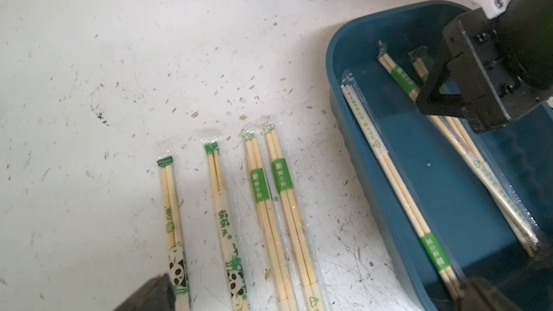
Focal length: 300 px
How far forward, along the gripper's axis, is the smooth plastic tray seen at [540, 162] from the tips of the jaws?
About 0.151 m

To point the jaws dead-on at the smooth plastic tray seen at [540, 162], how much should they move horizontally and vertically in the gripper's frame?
Right: 0.189 m, down: 0.054 m

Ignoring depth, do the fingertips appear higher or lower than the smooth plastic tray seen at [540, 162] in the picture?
Lower

